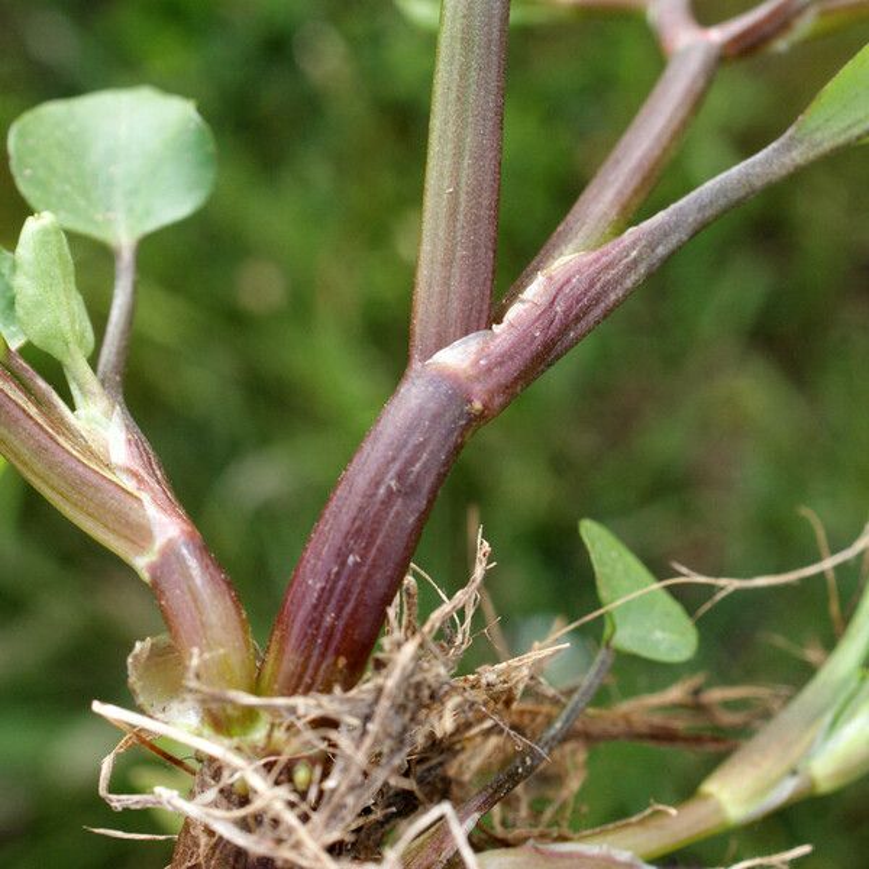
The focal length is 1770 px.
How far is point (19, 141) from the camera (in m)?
0.089
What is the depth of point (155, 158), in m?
0.091
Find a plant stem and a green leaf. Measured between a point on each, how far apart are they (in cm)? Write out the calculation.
Plant stem: pixel (451, 417), depth ≈ 7.3 cm
Green leaf: pixel (113, 161), depth ≈ 9.0 cm
Difference across the image ≈ 2.1 cm
Depth difference = 9.0 - 7.3 = 1.7 cm
Distance = √(difference across the image² + depth difference²) = √(2.1² + 1.7²) = 2.7 cm
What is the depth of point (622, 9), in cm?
9.9
